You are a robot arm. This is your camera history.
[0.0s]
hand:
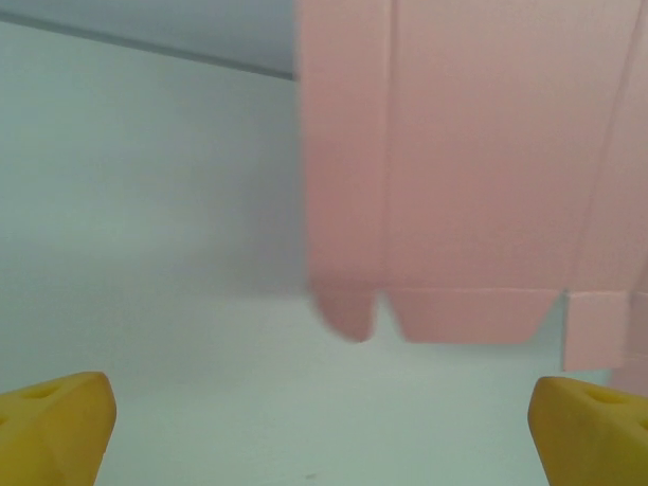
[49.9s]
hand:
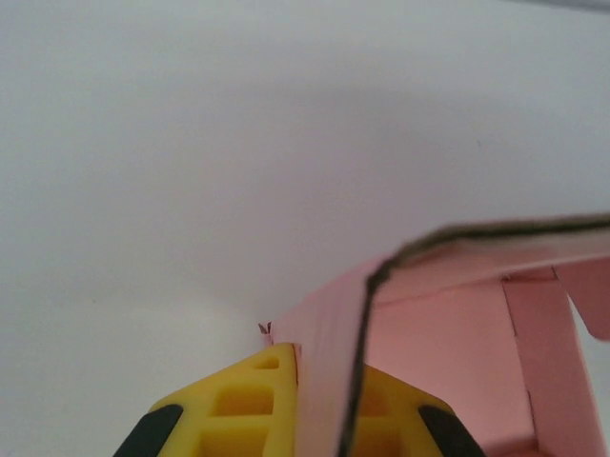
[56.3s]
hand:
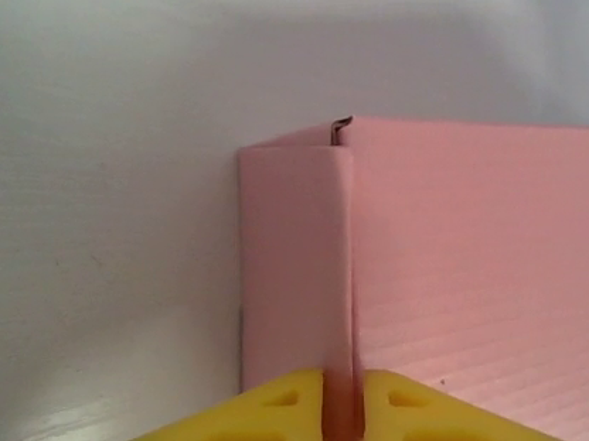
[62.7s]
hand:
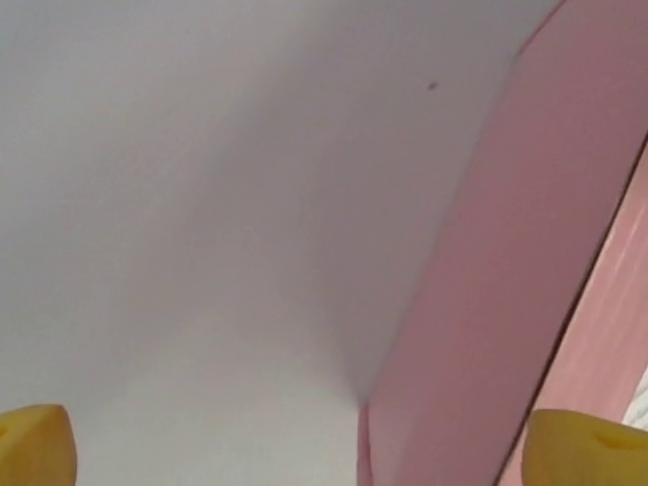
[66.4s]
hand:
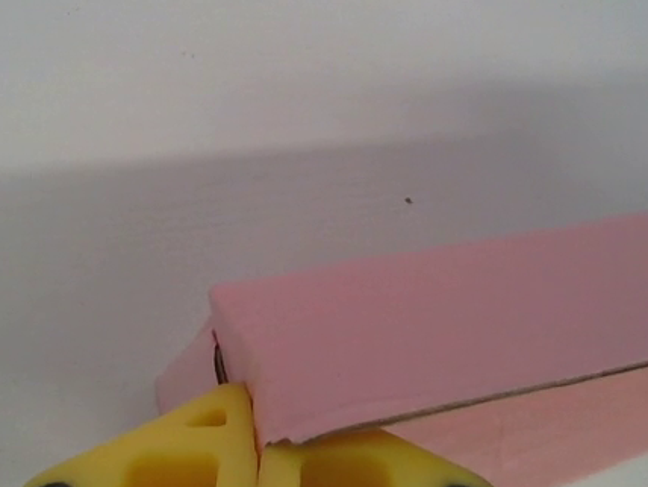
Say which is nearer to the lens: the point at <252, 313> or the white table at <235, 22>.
the point at <252, 313>
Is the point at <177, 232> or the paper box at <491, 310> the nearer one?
the paper box at <491, 310>
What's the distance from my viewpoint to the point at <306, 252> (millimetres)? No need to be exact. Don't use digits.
two hundred nine millimetres
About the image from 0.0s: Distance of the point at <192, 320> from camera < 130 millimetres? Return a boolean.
false
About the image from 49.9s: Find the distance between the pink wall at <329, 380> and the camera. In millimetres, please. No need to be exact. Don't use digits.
seventy-four millimetres
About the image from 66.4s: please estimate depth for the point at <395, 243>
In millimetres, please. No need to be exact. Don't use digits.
two hundred twenty-two millimetres
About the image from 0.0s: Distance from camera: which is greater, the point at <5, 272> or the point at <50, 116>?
the point at <50, 116>
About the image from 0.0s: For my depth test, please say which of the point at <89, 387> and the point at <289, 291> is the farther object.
the point at <289, 291>
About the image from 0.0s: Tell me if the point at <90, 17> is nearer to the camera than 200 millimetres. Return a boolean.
false
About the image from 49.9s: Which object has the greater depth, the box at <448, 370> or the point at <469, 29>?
the point at <469, 29>
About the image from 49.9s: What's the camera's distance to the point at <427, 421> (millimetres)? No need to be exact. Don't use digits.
sixty millimetres
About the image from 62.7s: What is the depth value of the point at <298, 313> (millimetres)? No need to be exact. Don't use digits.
two hundred forty-seven millimetres
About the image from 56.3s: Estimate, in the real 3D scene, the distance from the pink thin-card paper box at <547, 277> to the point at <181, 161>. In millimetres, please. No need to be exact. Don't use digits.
eighty millimetres
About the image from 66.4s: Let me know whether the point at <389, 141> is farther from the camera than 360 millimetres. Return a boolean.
false
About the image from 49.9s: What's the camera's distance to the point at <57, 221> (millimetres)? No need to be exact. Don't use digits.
two hundred twenty-one millimetres
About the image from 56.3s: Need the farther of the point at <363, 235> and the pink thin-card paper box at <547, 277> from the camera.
the pink thin-card paper box at <547, 277>
